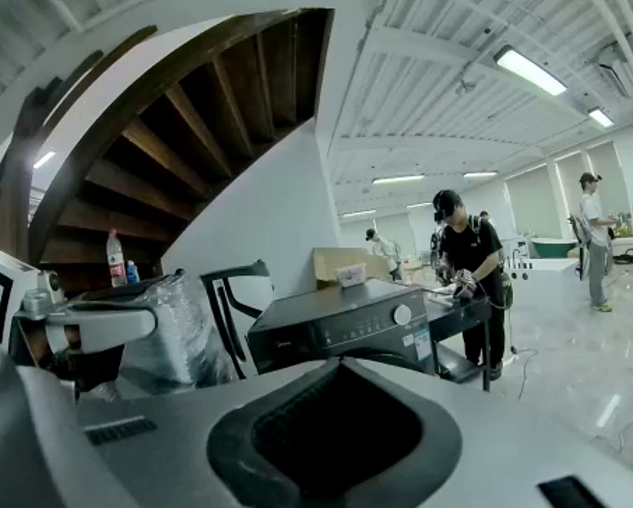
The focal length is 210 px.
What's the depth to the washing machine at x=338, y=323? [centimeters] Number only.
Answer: 62.7
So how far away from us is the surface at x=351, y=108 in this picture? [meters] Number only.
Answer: 2.163
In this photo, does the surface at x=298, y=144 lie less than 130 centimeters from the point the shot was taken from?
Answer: nope
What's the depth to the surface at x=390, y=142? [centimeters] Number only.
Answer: 297.2
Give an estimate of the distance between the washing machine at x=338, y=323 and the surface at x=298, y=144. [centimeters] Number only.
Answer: 201.6
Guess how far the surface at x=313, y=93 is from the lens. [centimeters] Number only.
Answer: 176.3
